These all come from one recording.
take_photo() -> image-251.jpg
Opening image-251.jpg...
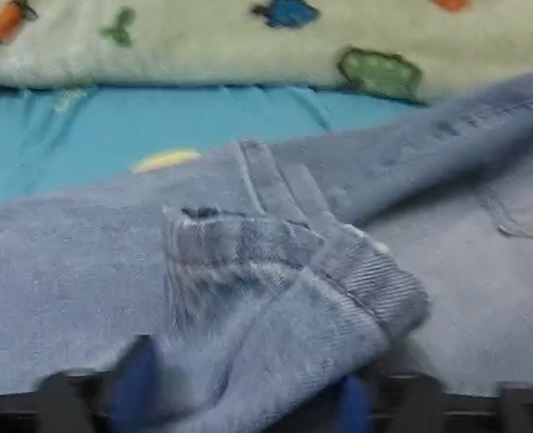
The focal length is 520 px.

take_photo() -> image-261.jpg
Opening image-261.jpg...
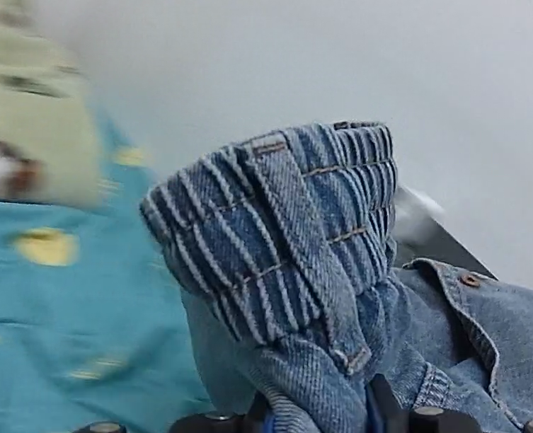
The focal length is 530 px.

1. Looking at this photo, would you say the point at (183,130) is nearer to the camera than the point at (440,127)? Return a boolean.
false
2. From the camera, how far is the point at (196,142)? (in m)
approx. 0.777 m
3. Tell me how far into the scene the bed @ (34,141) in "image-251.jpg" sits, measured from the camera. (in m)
approx. 0.417 m
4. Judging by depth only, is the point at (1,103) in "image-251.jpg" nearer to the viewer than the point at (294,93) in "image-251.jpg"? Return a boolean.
false
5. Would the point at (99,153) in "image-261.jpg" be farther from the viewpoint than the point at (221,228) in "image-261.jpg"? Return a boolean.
true
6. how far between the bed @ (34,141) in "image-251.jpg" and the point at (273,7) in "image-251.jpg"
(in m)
approx. 0.244 m
